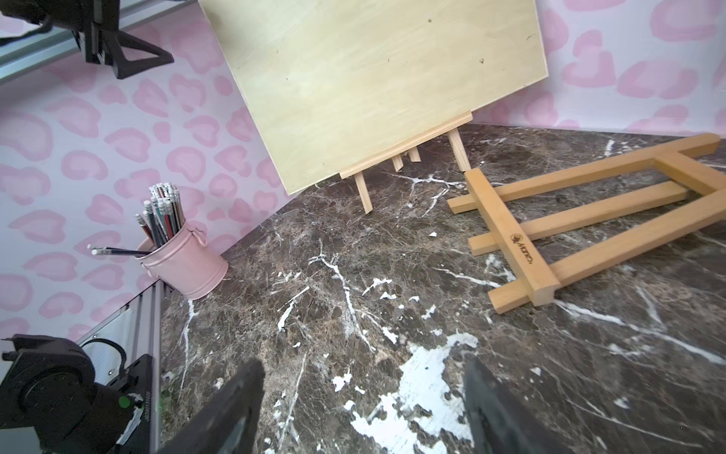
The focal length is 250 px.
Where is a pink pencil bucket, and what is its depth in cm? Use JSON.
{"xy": [182, 262], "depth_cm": 43.3}
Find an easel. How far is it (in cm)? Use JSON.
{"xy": [540, 278], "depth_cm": 22.2}
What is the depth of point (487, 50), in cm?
37.7
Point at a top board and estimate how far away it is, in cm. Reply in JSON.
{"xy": [351, 74], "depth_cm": 38.8}
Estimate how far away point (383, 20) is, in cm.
37.0
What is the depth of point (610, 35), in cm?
35.2
